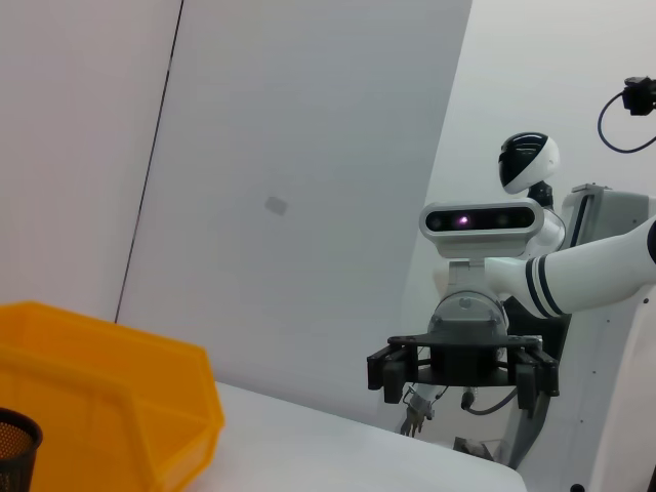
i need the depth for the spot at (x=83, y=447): 44.7 centimetres.
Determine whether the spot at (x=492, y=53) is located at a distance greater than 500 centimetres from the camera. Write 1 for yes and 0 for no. 0
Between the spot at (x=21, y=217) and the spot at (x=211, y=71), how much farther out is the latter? 21.9 centimetres.
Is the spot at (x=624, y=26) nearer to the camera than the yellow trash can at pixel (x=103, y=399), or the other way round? The yellow trash can at pixel (x=103, y=399).
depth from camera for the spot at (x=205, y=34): 88.9 centimetres.
